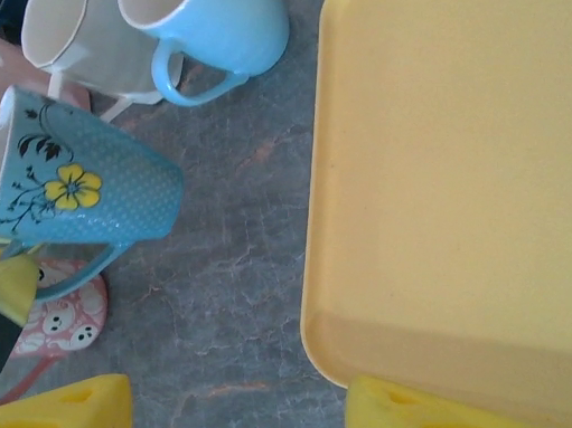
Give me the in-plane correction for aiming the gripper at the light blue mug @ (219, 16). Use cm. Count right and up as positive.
(-1.2, 7.4)
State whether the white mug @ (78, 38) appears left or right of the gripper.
left
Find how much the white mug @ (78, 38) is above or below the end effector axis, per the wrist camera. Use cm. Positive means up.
6.1
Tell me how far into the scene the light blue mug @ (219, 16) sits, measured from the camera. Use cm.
26.1
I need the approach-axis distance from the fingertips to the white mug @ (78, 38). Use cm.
25.6
